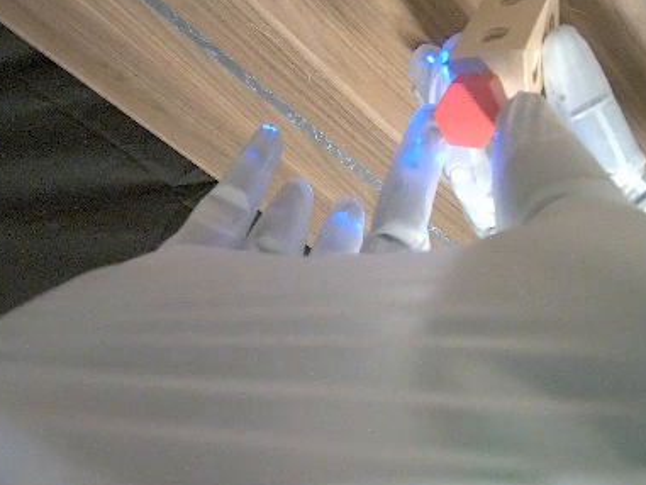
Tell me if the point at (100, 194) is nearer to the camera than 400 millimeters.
no
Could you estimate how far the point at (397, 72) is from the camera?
32.1 centimeters from the camera.
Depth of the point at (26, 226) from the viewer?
Approximately 51.0 centimeters.
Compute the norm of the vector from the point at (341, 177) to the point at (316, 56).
It comes to 15.7 centimeters.
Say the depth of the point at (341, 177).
47.6 centimeters or so.
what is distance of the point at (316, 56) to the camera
About 34.6 centimeters.
